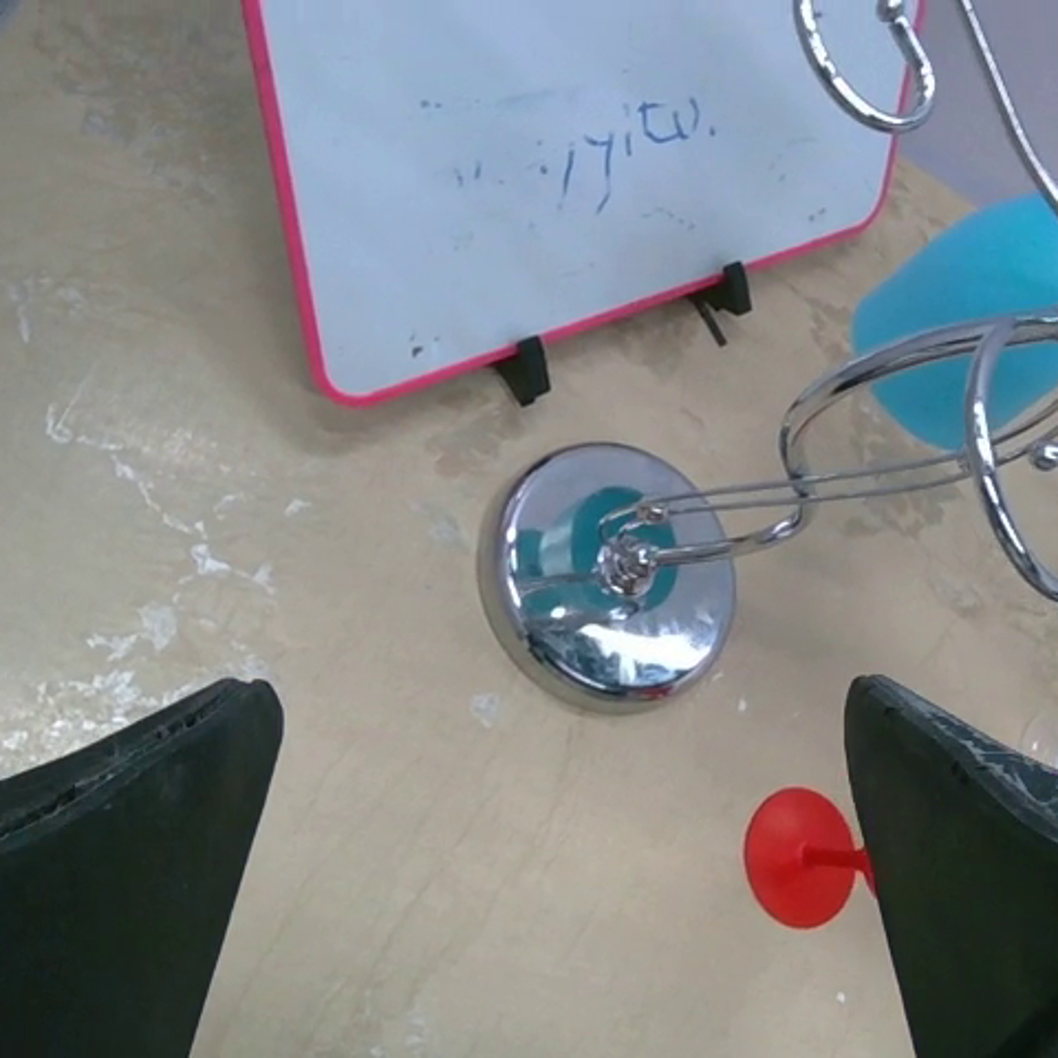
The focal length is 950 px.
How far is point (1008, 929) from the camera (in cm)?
9.0
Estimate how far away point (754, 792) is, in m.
0.523
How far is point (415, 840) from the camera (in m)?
0.436
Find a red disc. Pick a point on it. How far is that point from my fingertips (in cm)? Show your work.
Where the fingertips would meet: pixel (557, 698), depth ≈ 14.8 cm
Red disc: pixel (803, 891), depth ≈ 51.5 cm
Forward = object depth - fingertip depth = 51.5 - 14.8 = 36.7 cm
Right of the fingertips ≈ 11.5 cm
Down from the fingertips ≈ 16.8 cm
Distance = √(forward² + right² + down²) = √(36.7² + 11.5² + 16.8²) = 42.0 cm
